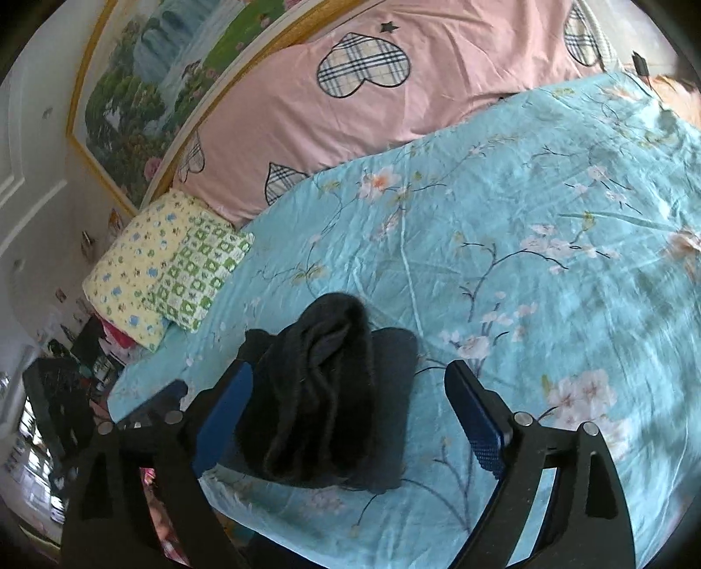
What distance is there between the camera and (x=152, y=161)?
96.6 cm

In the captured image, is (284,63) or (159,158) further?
(159,158)

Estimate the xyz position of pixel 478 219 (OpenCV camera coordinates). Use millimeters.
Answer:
(147, -78, 274)

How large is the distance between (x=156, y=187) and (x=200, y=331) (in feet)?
3.29

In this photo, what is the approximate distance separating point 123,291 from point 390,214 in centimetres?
79.0

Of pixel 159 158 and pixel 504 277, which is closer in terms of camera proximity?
pixel 504 277

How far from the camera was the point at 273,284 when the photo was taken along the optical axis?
51.7 centimetres

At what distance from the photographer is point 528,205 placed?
23.2 cm

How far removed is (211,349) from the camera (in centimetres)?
50.6

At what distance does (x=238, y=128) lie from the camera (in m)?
0.59

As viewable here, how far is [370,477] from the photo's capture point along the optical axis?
13.6 cm

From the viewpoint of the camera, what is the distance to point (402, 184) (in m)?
0.46

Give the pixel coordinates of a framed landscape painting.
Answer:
[145, 88]

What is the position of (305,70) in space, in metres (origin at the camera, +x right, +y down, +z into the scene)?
(-0.100, -0.515, 0.474)

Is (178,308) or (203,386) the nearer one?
(203,386)

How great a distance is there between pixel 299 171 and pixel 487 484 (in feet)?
2.40

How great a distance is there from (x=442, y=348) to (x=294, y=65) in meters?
0.68

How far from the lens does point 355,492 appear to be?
0.519ft
